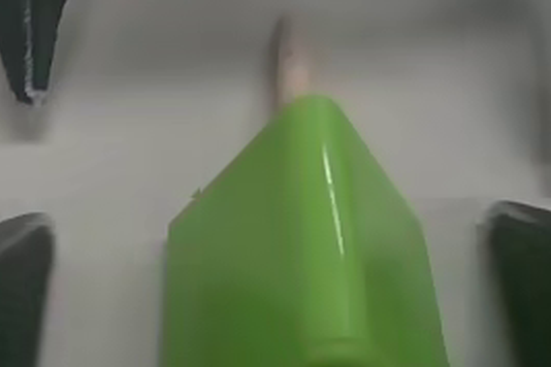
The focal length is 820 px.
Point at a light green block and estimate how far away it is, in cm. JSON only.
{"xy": [304, 287], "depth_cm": 7.6}
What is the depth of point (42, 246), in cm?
10.0
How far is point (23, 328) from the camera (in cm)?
9.0
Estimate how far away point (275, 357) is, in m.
0.075
